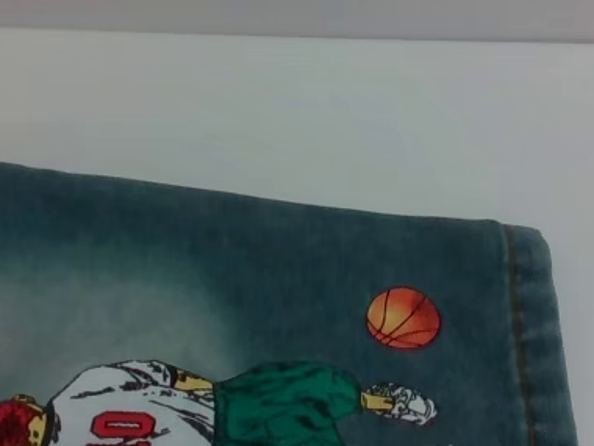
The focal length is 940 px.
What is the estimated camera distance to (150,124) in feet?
1.420

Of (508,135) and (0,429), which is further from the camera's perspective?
(508,135)

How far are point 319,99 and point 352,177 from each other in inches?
2.13

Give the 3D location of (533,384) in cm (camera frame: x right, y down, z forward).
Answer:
(8.4, 5.7, 33.4)

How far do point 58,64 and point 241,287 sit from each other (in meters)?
0.171

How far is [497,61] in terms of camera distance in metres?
0.462

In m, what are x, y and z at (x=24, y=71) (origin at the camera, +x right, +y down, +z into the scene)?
(-0.130, -0.073, 0.459)

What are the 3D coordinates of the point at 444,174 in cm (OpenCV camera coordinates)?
(6.4, -2.1, 41.0)

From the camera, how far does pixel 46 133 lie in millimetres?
429

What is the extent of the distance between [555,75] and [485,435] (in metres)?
0.204

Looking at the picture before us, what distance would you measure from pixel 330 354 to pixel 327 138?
0.391 feet

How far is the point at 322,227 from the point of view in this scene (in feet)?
1.241

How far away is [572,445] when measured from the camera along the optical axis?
0.319 meters

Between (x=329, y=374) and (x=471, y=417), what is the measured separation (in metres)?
0.052

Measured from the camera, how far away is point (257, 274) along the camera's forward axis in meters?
0.365

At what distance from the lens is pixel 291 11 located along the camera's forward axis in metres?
0.463

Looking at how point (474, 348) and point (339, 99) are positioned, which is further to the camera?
point (339, 99)

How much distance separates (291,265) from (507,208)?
0.316 ft

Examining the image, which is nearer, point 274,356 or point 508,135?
point 274,356

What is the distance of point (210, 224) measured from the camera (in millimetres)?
376

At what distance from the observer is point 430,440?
32.0cm
